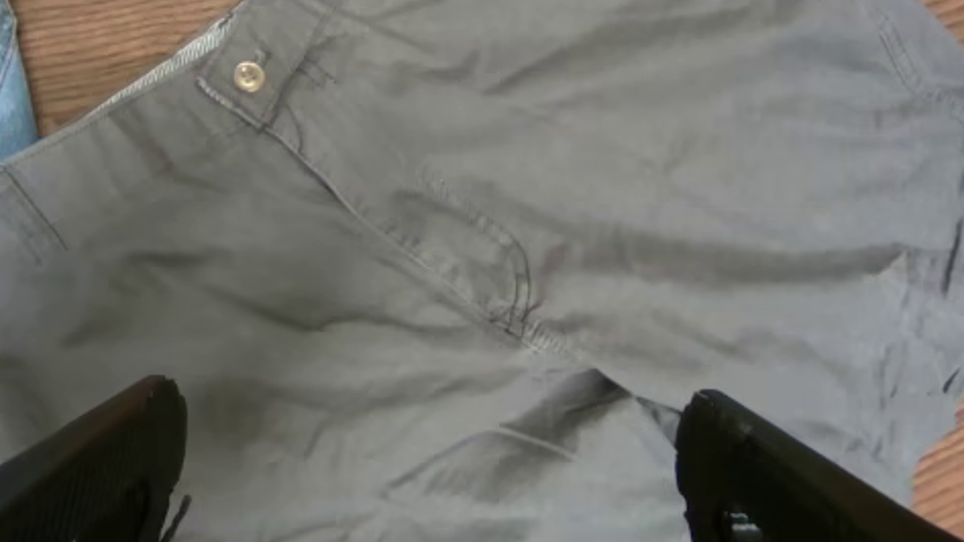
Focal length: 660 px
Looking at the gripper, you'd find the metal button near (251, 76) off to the left in this shot.
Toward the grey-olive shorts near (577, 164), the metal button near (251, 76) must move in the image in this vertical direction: down.
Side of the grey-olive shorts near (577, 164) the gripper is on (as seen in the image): left
